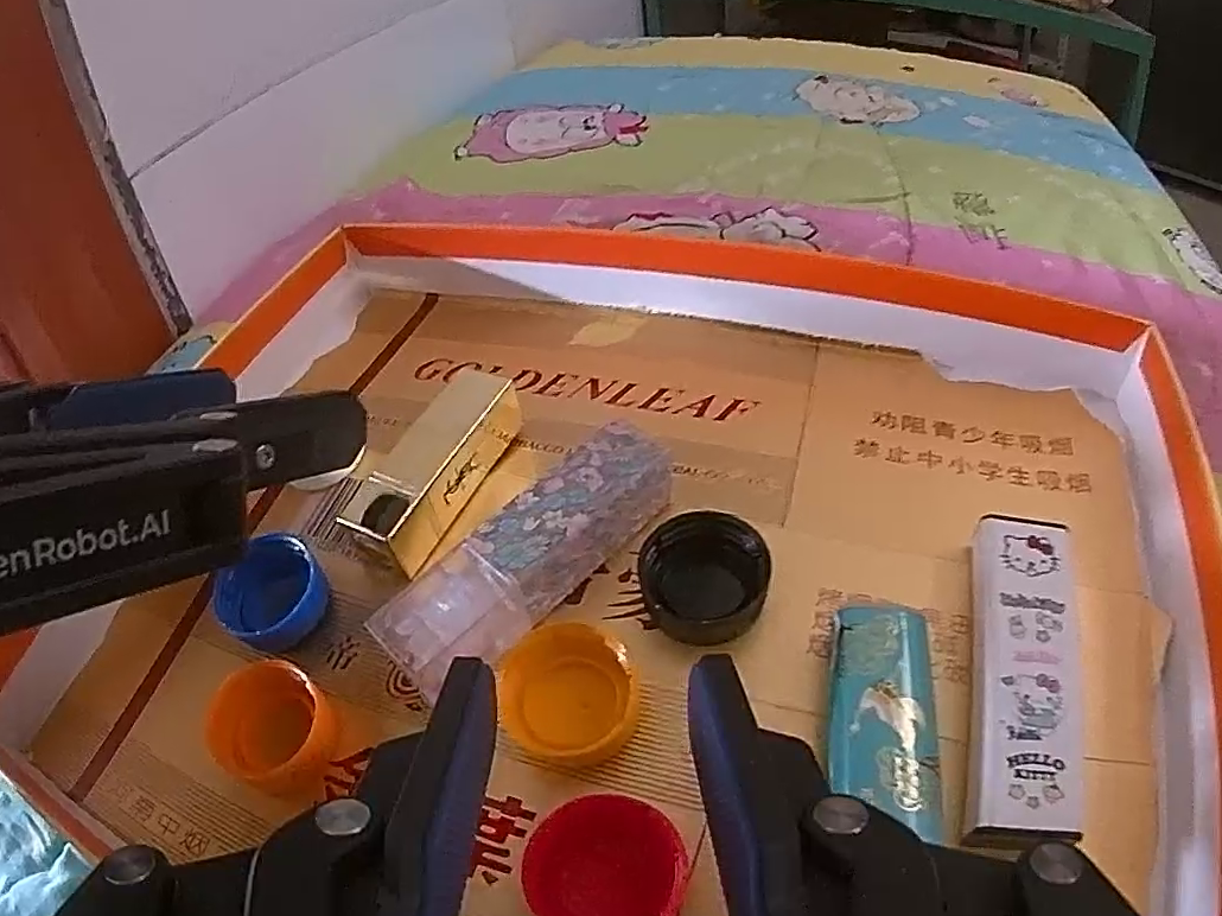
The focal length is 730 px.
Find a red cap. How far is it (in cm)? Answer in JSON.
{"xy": [608, 866], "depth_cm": 12.7}
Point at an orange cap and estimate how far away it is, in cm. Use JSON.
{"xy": [272, 723], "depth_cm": 15.6}
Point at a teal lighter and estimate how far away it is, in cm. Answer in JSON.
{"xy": [885, 749], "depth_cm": 12.7}
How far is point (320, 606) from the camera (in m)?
0.173
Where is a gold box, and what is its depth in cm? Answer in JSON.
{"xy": [403, 508], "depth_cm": 17.6}
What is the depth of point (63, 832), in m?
0.107
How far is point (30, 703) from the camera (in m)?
0.156
